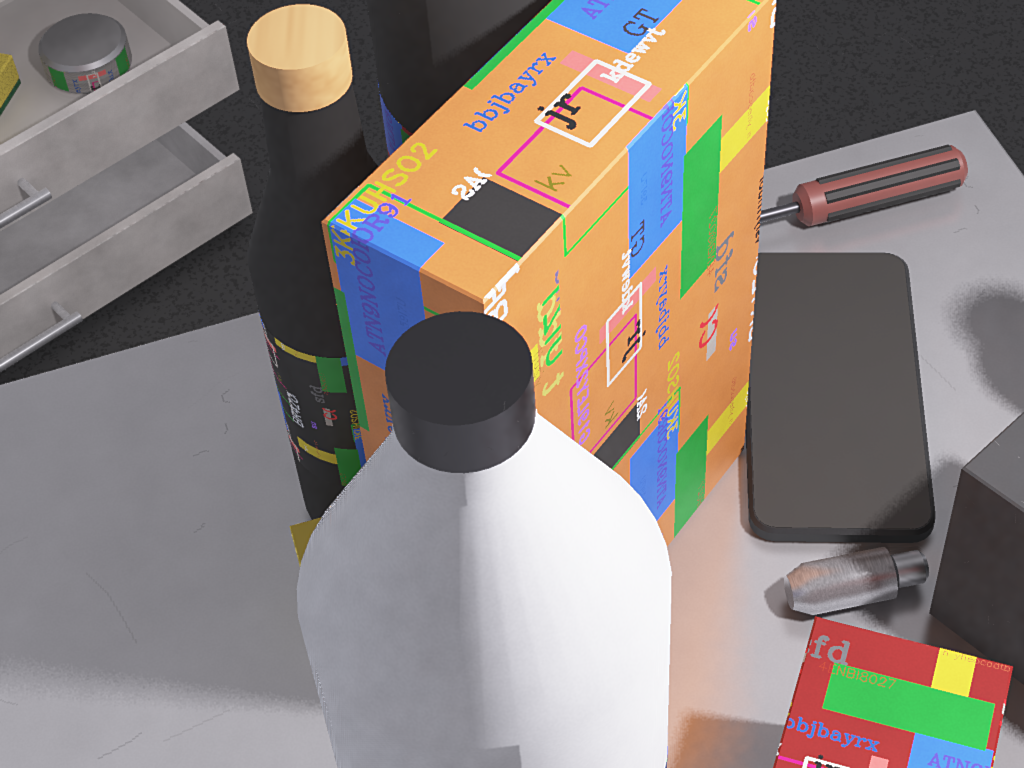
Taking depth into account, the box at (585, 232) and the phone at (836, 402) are 0.25 m apart.
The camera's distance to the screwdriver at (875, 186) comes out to 0.81 m.
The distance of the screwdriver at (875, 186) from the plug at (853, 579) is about 0.20 m.
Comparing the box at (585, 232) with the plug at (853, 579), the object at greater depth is the plug.
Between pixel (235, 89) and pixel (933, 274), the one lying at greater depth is pixel (235, 89).
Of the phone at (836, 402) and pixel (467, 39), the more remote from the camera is the phone at (836, 402).
